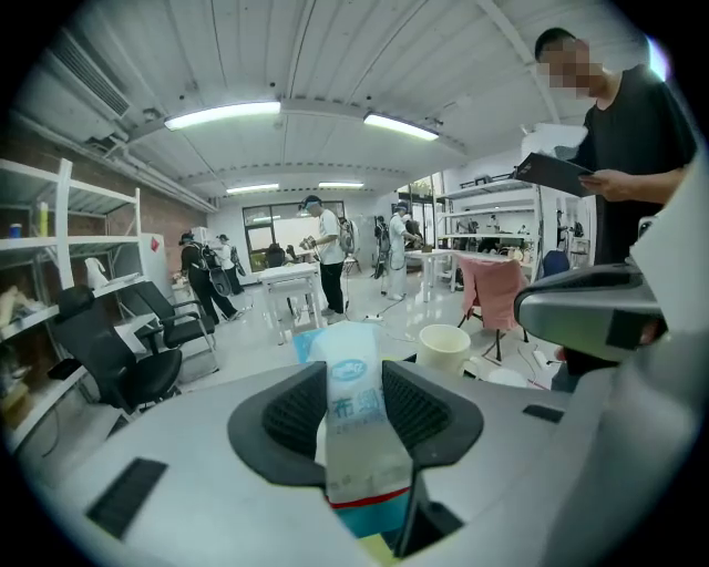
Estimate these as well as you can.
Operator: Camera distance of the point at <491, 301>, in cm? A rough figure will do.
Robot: approx. 117 centimeters
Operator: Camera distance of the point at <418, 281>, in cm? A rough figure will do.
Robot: approx. 392 centimeters
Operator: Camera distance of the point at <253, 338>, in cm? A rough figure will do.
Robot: approx. 205 centimeters
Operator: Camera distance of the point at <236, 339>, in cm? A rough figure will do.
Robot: approx. 201 centimeters
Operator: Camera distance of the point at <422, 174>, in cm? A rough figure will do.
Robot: approx. 437 centimeters
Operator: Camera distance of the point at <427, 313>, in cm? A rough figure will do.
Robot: approx. 230 centimeters
